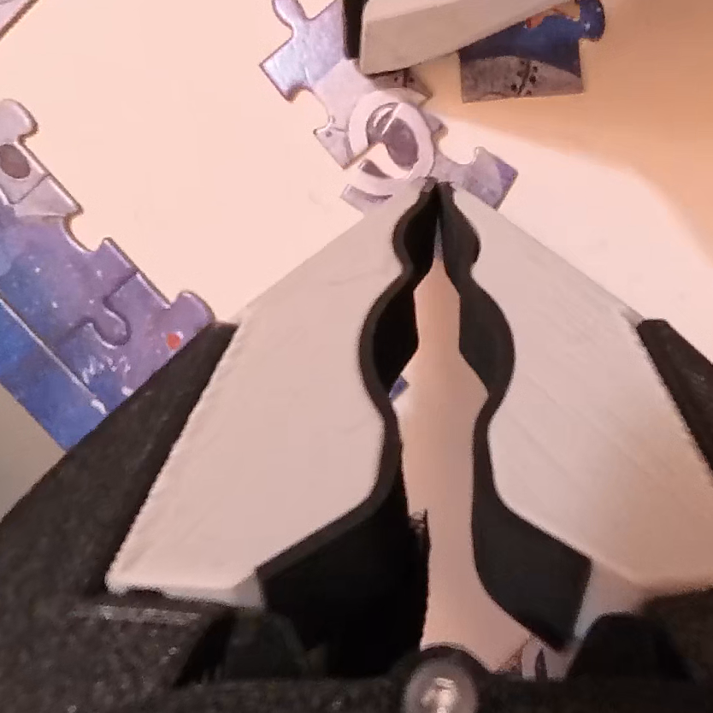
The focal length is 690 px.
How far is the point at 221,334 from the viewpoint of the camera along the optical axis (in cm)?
9.7

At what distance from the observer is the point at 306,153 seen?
0.516 ft

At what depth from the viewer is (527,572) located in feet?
0.244

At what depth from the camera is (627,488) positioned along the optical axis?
0.236ft

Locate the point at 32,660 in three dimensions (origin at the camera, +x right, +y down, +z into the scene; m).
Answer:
(-0.026, 0.024, 0.066)

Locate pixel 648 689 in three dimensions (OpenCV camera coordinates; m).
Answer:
(0.023, 0.025, 0.054)

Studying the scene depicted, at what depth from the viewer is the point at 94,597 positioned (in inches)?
2.76

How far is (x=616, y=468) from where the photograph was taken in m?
0.074

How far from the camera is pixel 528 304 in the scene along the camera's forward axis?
0.097 metres

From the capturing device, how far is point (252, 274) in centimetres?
16.5

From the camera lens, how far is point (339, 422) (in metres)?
0.083
